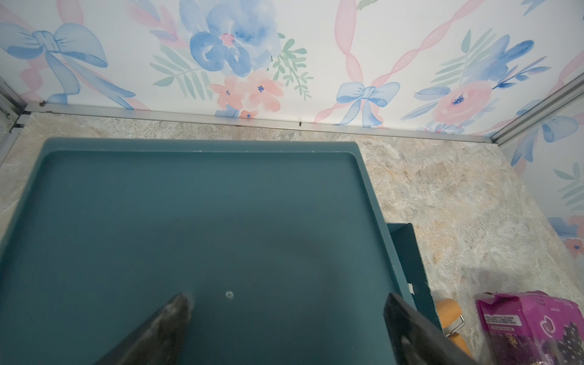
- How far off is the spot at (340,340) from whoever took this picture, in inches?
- About 4.0 in.
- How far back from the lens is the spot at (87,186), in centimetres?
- About 11.0 cm.
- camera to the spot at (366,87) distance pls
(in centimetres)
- About 43.6 cm.
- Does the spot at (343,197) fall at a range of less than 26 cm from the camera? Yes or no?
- Yes.
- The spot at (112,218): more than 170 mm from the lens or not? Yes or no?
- No.
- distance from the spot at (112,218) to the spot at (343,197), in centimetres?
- About 13.3 cm.
